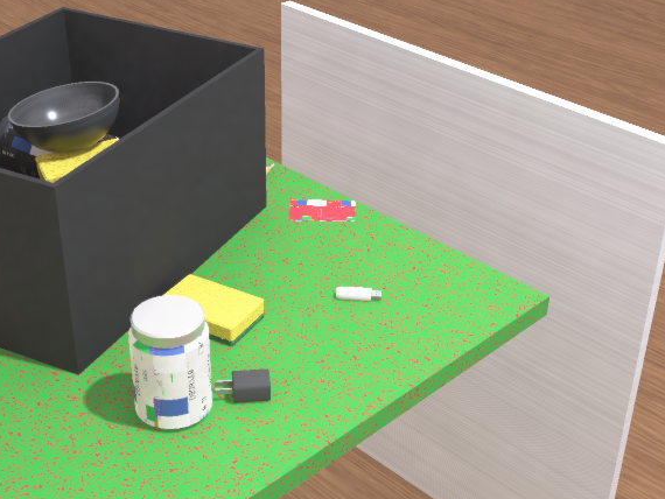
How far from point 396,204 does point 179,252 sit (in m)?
0.59

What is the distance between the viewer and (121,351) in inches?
46.08

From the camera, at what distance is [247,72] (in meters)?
1.30

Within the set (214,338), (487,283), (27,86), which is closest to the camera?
(214,338)

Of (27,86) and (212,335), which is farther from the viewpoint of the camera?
(27,86)

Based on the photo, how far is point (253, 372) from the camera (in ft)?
3.63

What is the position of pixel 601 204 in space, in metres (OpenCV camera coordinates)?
(0.365, -0.061, 1.484)

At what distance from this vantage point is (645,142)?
1399mm

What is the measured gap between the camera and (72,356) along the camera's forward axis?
1124 mm

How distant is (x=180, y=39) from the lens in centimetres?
136.7

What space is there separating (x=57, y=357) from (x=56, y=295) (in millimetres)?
81

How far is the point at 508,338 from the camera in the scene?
1.24m

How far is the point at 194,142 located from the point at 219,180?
88 mm

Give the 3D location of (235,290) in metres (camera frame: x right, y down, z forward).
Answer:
(-0.109, 0.046, 1.227)

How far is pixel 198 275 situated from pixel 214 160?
13.8 centimetres

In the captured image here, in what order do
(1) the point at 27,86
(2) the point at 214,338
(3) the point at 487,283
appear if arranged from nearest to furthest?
(2) the point at 214,338
(3) the point at 487,283
(1) the point at 27,86

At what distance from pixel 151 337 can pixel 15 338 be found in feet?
0.72

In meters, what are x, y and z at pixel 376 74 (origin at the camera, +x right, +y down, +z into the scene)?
(0.068, -0.273, 1.701)

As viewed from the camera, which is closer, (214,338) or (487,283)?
(214,338)

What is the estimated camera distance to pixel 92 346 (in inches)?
45.10

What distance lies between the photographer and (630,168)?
1429 millimetres

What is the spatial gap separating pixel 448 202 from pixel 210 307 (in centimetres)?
59.8
